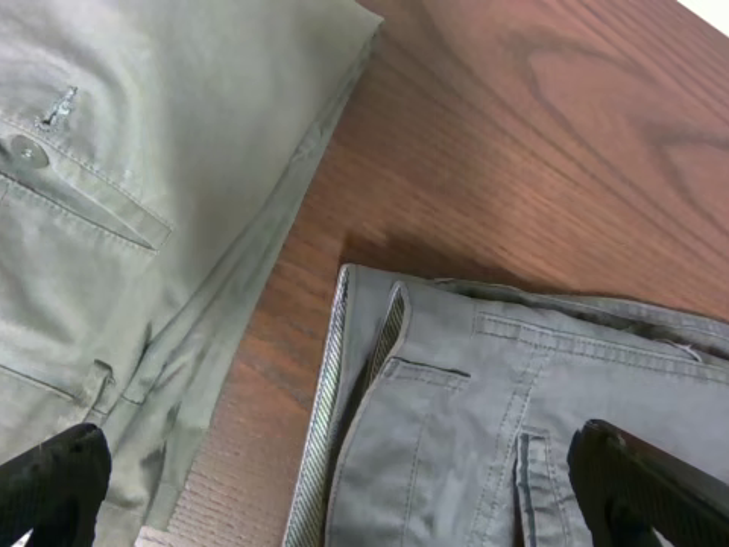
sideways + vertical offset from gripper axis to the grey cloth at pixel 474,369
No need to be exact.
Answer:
Right: 7cm, down: 9cm.
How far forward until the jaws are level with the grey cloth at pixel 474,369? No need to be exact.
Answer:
Around 14cm.
